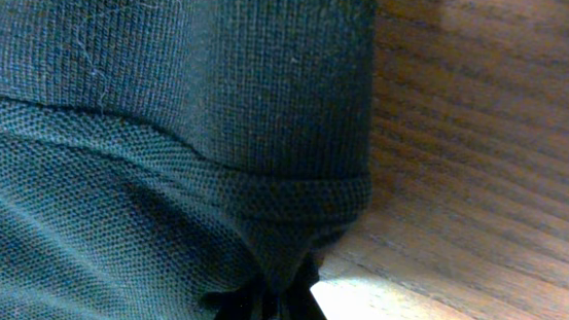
Operator: Work out how far pixel (269, 113) is from the camera's viewpoint. Report lengths in centimetres.
Robot: Measured from the camera, pixel (269, 113) is 7.3 centimeters away.
Operator: What's the length of the vector from pixel (47, 58) to pixel (256, 295) in centimetres?
Robot: From pixel (47, 58) to pixel (256, 295) it is 7.8 centimeters.
Operator: Estimate the distance that separates pixel (213, 15) and pixel (269, 113). Report lengths in centimetres.
Robot: Taking depth into account, pixel (213, 15) and pixel (269, 113) are 2.3 centimeters apart.
Operator: what depth is pixel (47, 58) at
Report lengths in centimetres.
Robot: Pixel (47, 58) has a depth from the camera of 8.1 centimeters.
Operator: From the camera, how far is pixel (505, 47) in centimetres?
Robot: The camera sees pixel (505, 47) at a depth of 6.7 centimeters.
Operator: Estimate how far from the lens pixel (256, 295) is. Report lengths in centimetres.
Robot: Pixel (256, 295) lies at roughly 7.4 centimeters from the camera.
Operator: How far is pixel (505, 47) to pixel (248, 193) in centimetres?
Robot: The distance of pixel (505, 47) from pixel (248, 193) is about 6.0 centimeters.
Operator: Checking: how far is pixel (190, 95) from my camera right now in centimetres?
Robot: Pixel (190, 95) lies at roughly 8.0 centimeters from the camera.
